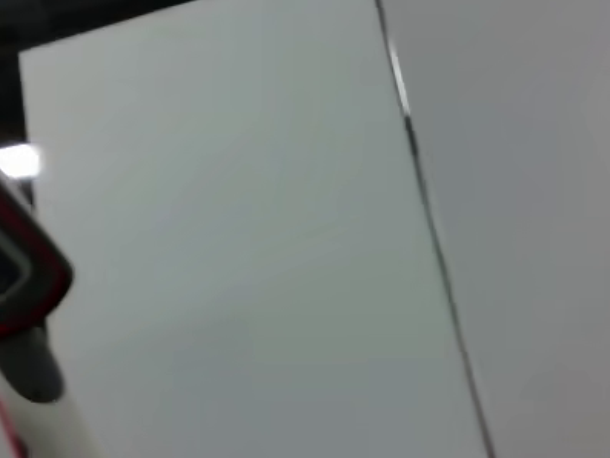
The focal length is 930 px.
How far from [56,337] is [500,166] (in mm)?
465

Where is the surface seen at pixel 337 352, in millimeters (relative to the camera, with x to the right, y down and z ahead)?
(30, 116, 864)

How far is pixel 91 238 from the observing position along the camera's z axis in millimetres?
941

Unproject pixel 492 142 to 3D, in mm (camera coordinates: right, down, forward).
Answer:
(182, -84, 923)

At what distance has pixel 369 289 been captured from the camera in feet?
2.896

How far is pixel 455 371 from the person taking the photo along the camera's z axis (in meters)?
0.844

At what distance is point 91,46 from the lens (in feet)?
3.353

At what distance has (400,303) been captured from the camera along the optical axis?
0.874 metres

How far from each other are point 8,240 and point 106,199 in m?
0.640

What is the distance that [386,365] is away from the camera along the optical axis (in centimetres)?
85.4

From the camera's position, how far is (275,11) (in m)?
1.003

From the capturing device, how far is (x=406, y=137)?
3.070 feet

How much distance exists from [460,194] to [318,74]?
0.195 metres

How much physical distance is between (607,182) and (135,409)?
49.2 cm

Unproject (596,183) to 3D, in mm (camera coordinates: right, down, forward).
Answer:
(273, -42, 894)

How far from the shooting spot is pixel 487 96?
941mm

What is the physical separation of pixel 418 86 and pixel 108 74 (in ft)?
1.086

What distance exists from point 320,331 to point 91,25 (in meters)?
2.834
